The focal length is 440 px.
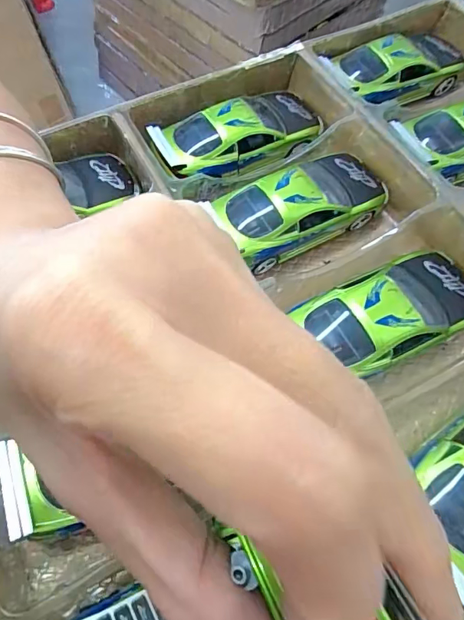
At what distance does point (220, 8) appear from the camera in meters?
0.87

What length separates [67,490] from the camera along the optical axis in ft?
0.31

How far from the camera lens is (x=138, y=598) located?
17.4 centimetres

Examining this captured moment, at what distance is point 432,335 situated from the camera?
0.851 ft

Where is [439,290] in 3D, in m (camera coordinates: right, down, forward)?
(0.112, -0.014, 0.272)

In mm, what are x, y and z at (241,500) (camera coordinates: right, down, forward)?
(0, 23, 57)

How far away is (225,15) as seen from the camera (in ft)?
2.89

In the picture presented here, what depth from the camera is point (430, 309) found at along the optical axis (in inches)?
10.28

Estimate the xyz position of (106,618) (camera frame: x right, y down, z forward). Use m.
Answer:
(-0.048, 0.110, 0.166)

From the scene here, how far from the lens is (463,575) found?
209 mm

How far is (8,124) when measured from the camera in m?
0.18

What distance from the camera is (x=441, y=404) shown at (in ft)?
0.91
